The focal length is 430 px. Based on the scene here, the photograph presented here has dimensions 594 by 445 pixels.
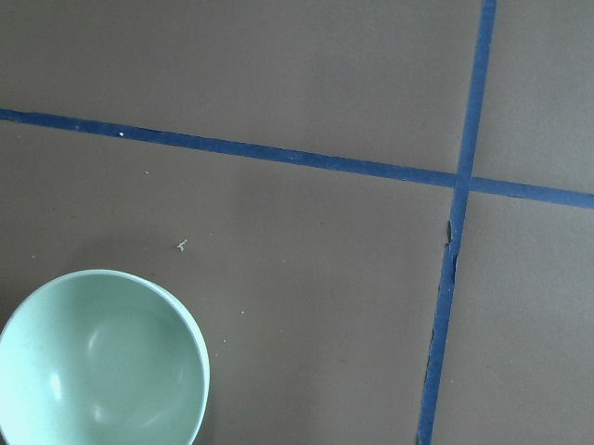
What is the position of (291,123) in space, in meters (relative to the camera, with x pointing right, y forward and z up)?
(-0.005, 0.309, 0.070)

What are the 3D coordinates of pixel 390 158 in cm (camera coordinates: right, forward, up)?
(6.5, 30.3, 4.4)

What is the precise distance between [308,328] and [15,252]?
0.225 meters

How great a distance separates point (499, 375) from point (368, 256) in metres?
0.120

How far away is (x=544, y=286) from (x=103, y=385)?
0.312 meters

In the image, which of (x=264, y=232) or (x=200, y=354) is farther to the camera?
(x=264, y=232)

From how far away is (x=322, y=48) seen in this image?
310 millimetres

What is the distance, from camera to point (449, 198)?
0.299 m

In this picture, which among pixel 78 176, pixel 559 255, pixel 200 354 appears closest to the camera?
pixel 200 354

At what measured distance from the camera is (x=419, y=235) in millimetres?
300

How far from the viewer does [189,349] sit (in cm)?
29.5

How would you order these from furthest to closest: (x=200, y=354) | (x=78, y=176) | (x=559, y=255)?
(x=78, y=176) > (x=559, y=255) > (x=200, y=354)

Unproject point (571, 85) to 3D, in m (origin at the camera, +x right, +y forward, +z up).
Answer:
(0.190, 0.297, 0.094)

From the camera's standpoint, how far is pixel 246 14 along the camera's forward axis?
0.315 metres

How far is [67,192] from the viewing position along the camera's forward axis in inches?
12.54

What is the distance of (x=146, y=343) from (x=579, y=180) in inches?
12.63

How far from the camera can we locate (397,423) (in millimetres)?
296

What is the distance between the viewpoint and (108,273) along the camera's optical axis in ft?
0.847

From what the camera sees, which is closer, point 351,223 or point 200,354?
point 200,354

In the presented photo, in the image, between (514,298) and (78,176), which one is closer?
(514,298)

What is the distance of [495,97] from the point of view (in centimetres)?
30.0

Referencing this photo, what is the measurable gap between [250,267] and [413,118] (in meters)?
0.157

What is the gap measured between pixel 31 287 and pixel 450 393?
312mm
